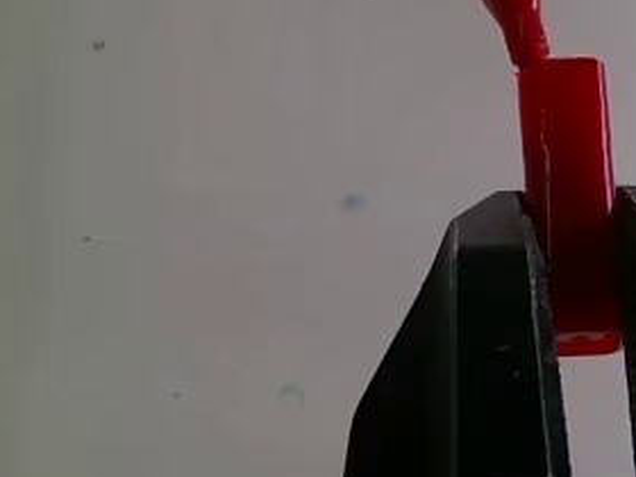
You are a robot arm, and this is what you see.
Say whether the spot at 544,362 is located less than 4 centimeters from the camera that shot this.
No.

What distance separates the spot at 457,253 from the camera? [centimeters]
8 centimeters.

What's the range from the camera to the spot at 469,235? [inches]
3 inches.

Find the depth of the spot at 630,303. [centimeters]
9 centimeters.

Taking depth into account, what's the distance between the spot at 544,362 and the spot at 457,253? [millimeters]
15 millimeters.

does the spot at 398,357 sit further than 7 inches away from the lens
No.

